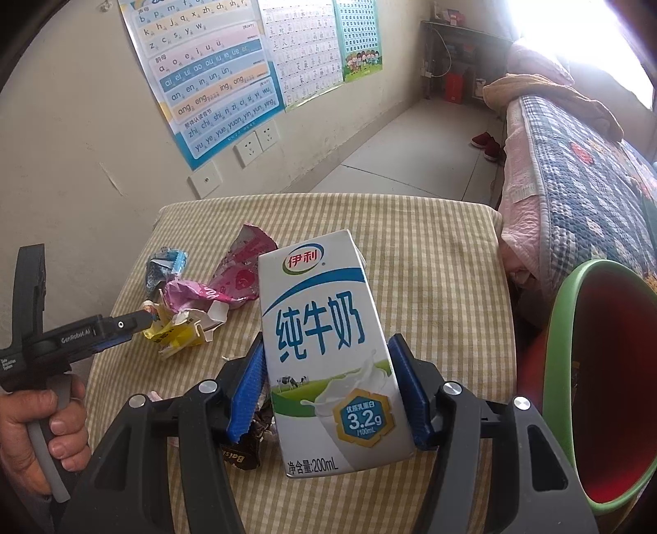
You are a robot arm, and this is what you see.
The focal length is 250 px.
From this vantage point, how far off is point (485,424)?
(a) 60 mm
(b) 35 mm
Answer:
(a) 60 mm
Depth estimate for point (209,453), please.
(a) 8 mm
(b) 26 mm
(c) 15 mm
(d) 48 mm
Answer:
(d) 48 mm
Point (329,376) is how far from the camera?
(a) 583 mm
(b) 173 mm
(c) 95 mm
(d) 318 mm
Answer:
(c) 95 mm
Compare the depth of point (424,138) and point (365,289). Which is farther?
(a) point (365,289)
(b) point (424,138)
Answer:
(b) point (424,138)
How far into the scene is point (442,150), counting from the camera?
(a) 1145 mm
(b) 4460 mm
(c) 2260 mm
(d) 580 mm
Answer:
(a) 1145 mm
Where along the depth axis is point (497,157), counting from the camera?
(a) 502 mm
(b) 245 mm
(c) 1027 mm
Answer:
(c) 1027 mm
